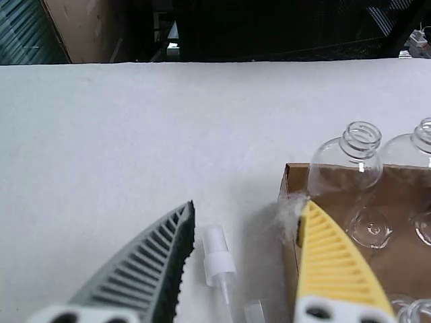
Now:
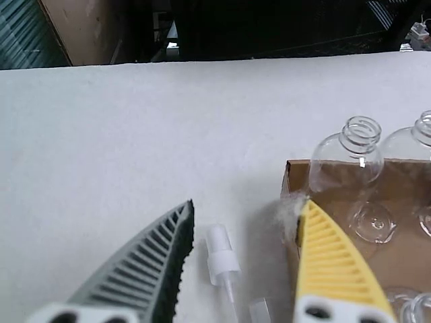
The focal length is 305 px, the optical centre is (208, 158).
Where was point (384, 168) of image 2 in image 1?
[382, 174]
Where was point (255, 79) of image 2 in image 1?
[255, 81]
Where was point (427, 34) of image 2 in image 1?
[425, 42]
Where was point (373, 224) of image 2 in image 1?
[369, 229]
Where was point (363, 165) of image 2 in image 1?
[362, 170]
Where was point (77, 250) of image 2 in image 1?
[74, 248]
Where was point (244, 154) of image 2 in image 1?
[242, 156]
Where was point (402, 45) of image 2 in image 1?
[401, 52]
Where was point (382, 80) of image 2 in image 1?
[381, 86]
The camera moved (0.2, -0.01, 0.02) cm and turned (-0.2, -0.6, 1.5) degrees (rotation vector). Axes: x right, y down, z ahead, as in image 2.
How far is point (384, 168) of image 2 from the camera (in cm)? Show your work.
Match in image 1: (382, 174)
Lens distortion: small
With the camera's turn undone = (382, 174) rotated by (0.2, 0.6, -1.5) degrees = (387, 168)
Parallax in x = 387 - 384 = 3 px, too small to triangulate
Depth ≈ 16.9 cm
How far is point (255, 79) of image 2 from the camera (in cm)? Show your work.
Match in image 1: (255, 81)
Lens distortion: small
With the camera's turn undone = (255, 81) rotated by (0.2, 0.6, -1.5) degrees = (256, 78)
Parallax in x = 256 - 255 = 1 px, too small to triangulate
Depth ≈ 34.9 cm
